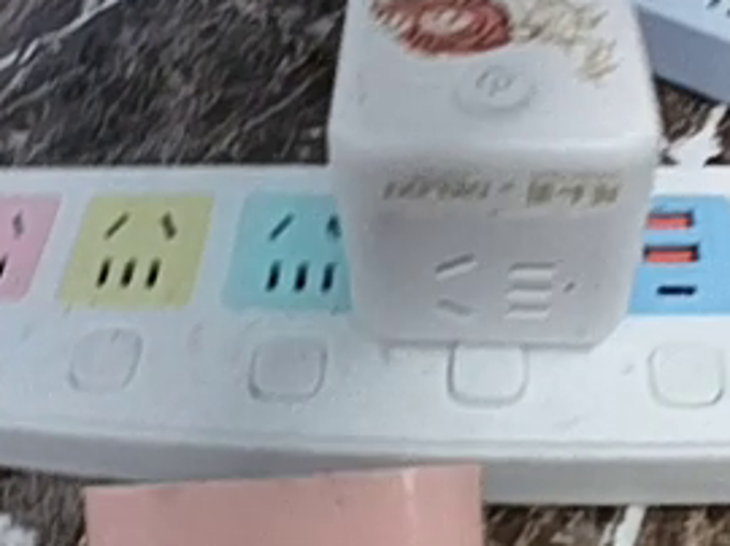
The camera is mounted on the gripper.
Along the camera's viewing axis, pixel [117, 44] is 32.0 cm out.
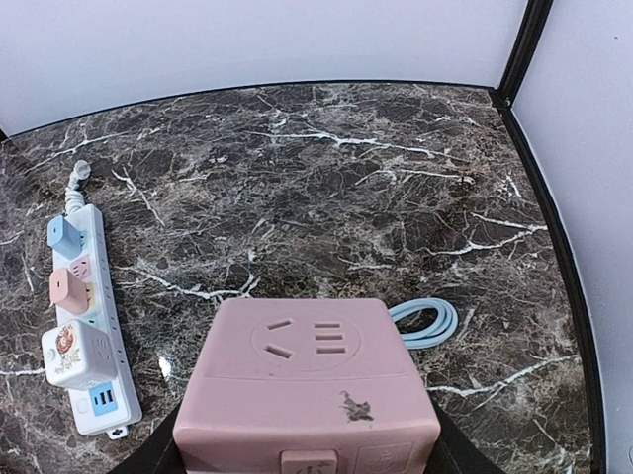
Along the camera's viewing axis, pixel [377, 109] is 50.2 cm out.
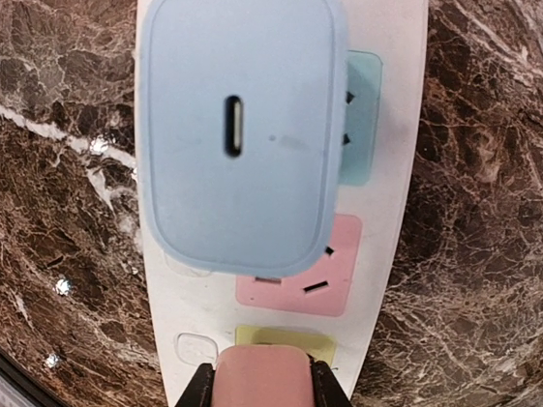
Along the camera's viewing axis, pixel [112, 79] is 11.3 cm out.
